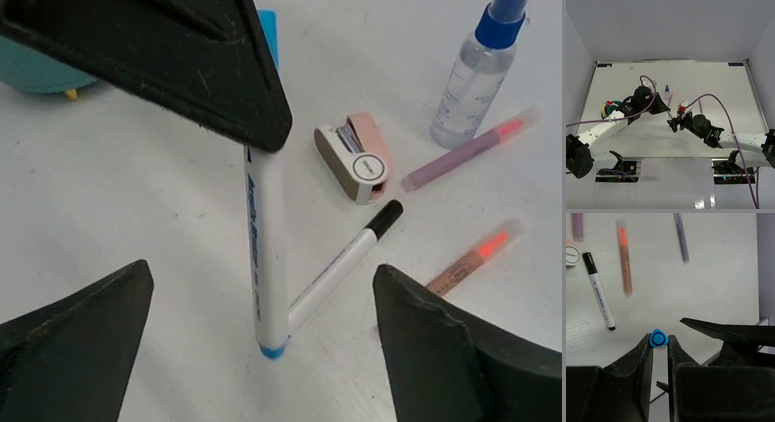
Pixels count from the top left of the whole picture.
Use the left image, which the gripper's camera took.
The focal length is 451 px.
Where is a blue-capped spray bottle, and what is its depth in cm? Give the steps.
Pixel: (483, 59)
Edge pixels: (462, 42), (510, 66)
Size in the image = sqrt((510 - 462)^2 + (66 - 42)^2) = 54 px
True size: about 3.1 cm
Distance = focal length * true size / size in the image = 451 * 3.1 / 54 = 25.9 cm
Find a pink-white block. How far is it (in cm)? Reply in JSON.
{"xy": [354, 156], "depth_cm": 30.3}
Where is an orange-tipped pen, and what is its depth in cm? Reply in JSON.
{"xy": [475, 254], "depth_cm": 28.5}
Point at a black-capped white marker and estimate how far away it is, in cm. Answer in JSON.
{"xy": [343, 265], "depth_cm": 29.1}
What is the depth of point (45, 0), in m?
0.095
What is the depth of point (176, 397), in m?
0.265
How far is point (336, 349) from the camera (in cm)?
27.3
